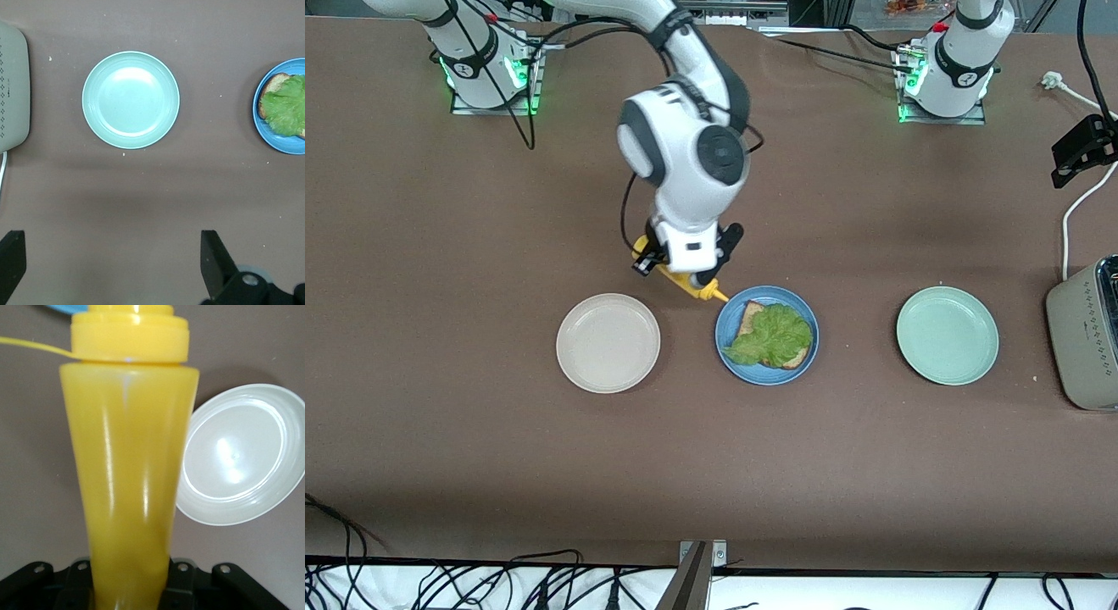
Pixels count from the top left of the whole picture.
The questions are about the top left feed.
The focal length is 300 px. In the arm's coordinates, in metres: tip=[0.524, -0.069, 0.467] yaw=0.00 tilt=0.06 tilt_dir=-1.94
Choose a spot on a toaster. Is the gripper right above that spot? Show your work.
Toaster: pixel (0, 83)
Where the gripper would land: (133, 121)
Offset right in the picture ≈ -0.209 m
Offset up in the picture ≈ 0.085 m
Picture right, in the arm's axes = (cos(yaw), sin(yaw)) = (cos(0.00), sin(0.00)) = (1.000, 0.000)
Picture up, in the arm's axes = (-sin(yaw), cos(yaw)) = (0.000, 1.000)
Move = offset right · picture right + offset up · picture up = -0.209 · (1.000, 0.000) + 0.085 · (0.000, 1.000) = (-0.209, 0.085) m
Target = tip + move = (0.524, -0.069) + (-0.209, 0.085) = (0.315, 0.016) m
Length of the move = √((-0.209)² + 0.085²) = 0.226 m
Lined up (within 0.02 m)? 0.226 ≥ 0.02, so no
